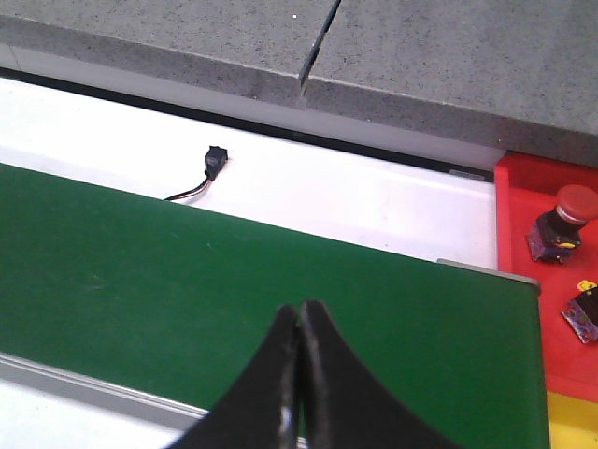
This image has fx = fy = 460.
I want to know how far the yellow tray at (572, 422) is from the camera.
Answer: 34.9cm.
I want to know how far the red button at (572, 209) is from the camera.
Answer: 39.0cm.
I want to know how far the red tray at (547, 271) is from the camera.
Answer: 43.6cm.
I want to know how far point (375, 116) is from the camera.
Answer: 47.3cm.
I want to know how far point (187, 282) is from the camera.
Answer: 33.6cm.
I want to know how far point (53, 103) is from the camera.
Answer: 56.3cm.
